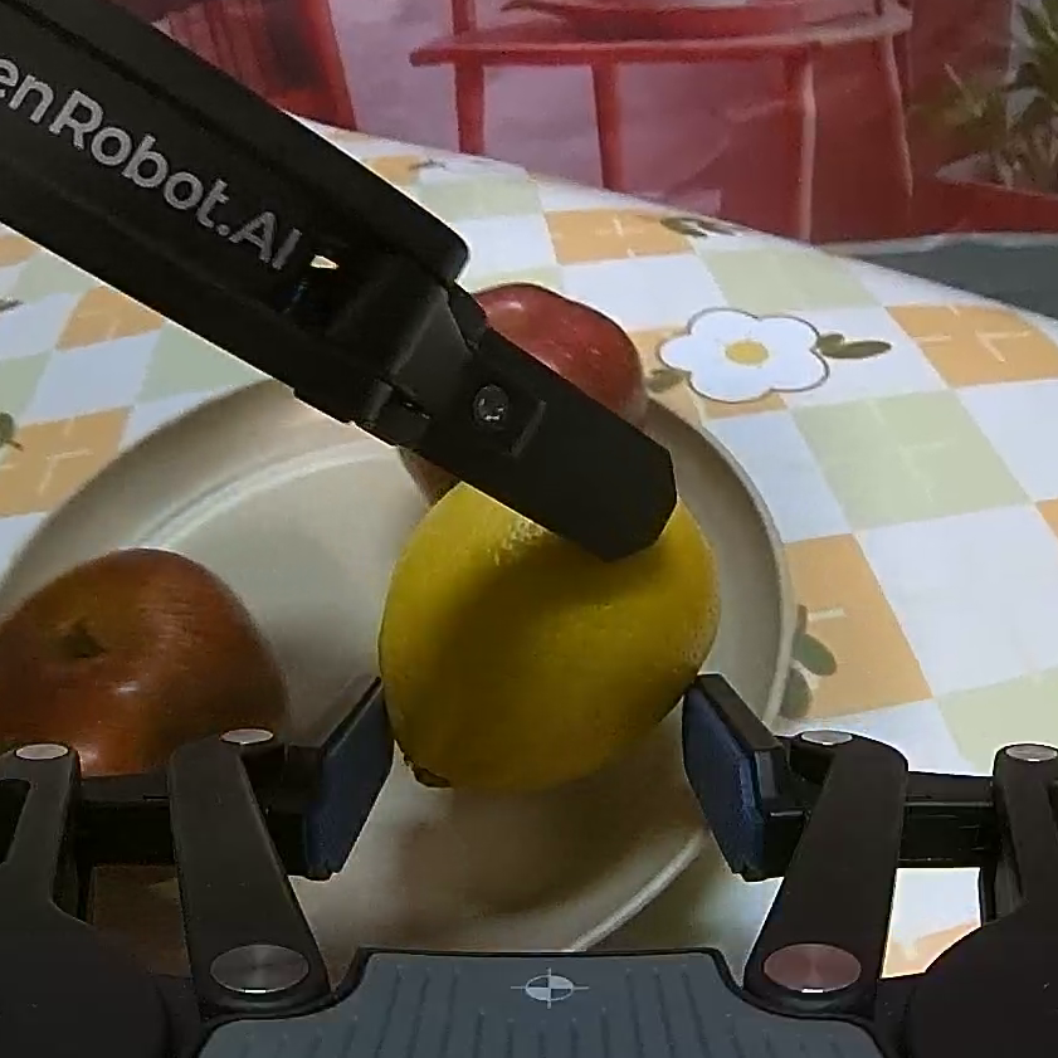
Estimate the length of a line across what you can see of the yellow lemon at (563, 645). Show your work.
Physical span ~ 4.8 cm
Edges: (380, 630), (704, 657)
Span in the image = sqrt((704 - 380)**2 + (657 - 630)**2) = 325 px
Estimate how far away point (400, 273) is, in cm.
7.9
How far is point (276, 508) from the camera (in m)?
0.258
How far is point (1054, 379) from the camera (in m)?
0.274
